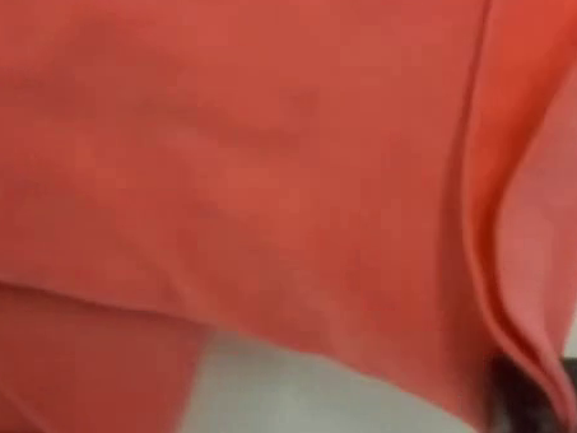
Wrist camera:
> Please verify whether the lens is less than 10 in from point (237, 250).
Yes.
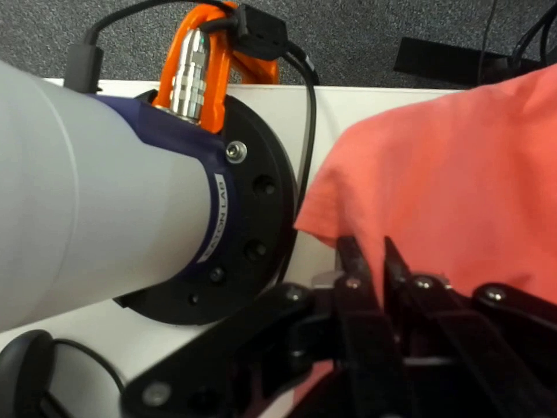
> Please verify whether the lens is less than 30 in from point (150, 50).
No.
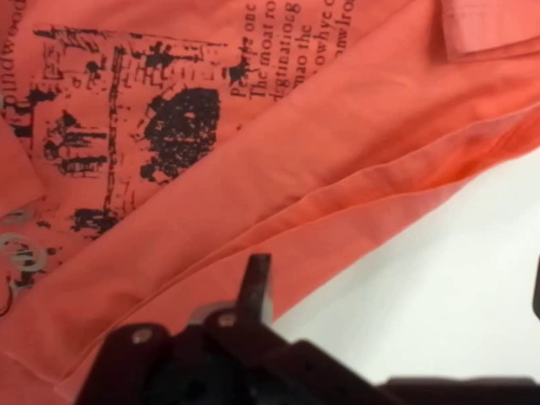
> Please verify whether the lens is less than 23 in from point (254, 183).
Yes.
